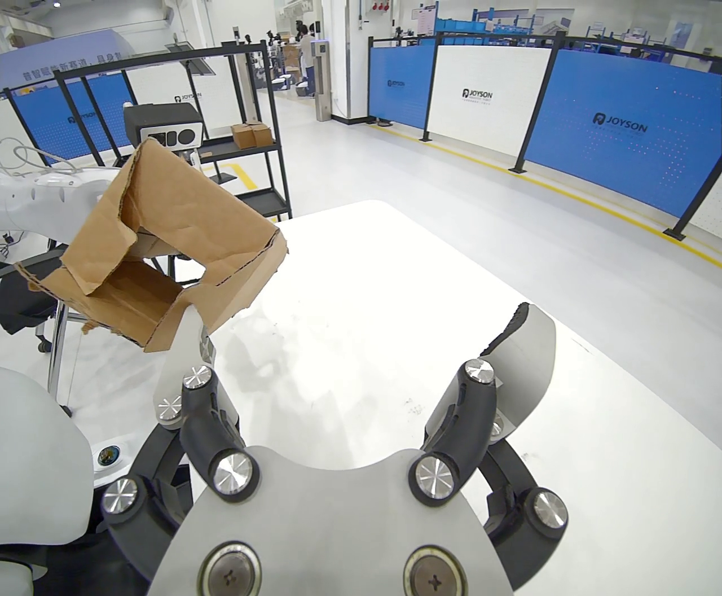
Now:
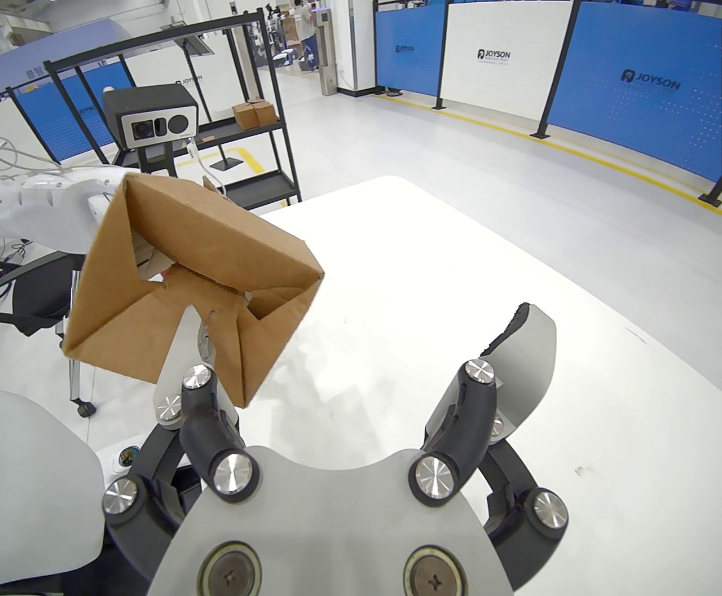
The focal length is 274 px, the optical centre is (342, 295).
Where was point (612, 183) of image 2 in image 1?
[581, 216]
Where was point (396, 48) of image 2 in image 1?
[388, 83]
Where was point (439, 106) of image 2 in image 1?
[425, 138]
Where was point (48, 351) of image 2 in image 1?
[27, 353]
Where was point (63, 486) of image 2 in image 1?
[57, 464]
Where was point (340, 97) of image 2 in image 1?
[334, 124]
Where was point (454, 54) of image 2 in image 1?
[442, 92]
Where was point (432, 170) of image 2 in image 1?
[417, 196]
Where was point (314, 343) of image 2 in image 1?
[298, 344]
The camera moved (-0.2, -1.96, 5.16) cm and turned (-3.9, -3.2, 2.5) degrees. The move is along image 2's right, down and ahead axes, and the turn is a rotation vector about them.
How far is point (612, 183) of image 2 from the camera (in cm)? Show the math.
Same point in image 1: (581, 216)
Lens distortion: too large to triangulate
Depth ≈ 174.7 cm
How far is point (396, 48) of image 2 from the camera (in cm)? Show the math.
Same point in image 1: (388, 83)
Lens distortion: too large to triangulate
Depth ≈ 330.0 cm
